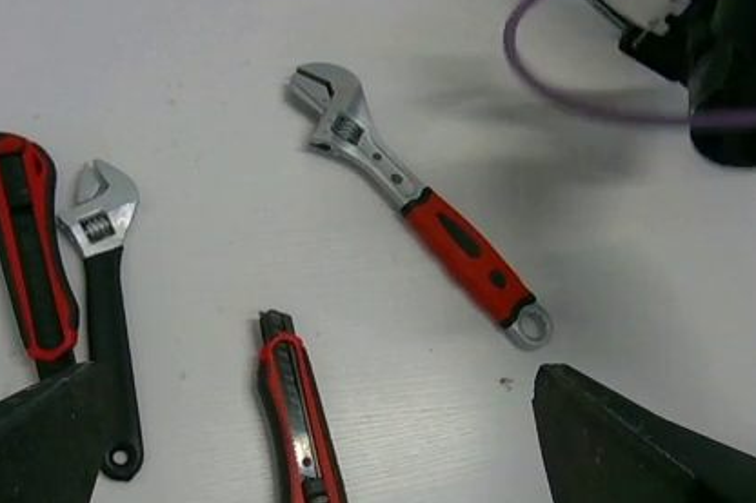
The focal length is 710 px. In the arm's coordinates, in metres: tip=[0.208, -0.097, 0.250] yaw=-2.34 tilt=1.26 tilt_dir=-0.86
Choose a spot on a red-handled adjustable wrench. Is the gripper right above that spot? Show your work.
Red-handled adjustable wrench: at (418, 200)
Spot straight below the gripper: (217, 498)
Gap right in the image ≈ 0.120 m
Gap up in the image ≈ 0.194 m
Image right, in the arm's axes = (cos(yaw), sin(yaw)) = (cos(-2.34), sin(-2.34)) = (-0.696, -0.718)
Image up, in the arm's axes = (-sin(yaw), cos(yaw)) = (0.718, -0.696)
Move = gap right · image right + gap up · image up = 0.120 · (-0.696, -0.718) + 0.194 · (0.718, -0.696) = (0.056, -0.221) m
New position = tip + move = (0.208, -0.097) + (0.056, -0.221) = (0.264, -0.318) m
Distance to move = √(0.056² + (-0.221)²) = 0.228 m
Lined up (within 0.02 m)? 0.228 ≥ 0.02, so no
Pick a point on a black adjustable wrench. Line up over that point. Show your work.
Black adjustable wrench: at (109, 318)
Spot straight below the gripper: (217, 498)
Gap right in the image ≈ -0.066 m
Gap up in the image ≈ 0.096 m
Image right, in the arm's axes = (cos(yaw), sin(yaw)) = (cos(-2.34), sin(-2.34)) = (-0.696, -0.718)
Image up, in the arm's axes = (-sin(yaw), cos(yaw)) = (0.718, -0.696)
Move = gap right · image right + gap up · image up = -0.066 · (-0.696, -0.718) + 0.096 · (0.718, -0.696) = (0.115, -0.019) m
New position = tip + move = (0.208, -0.097) + (0.115, -0.019) = (0.323, -0.116) m
Distance to move = √(0.115² + (-0.019)²) = 0.117 m
Lined up already (within 0.02 m)? 0.117 ≥ 0.02, so no
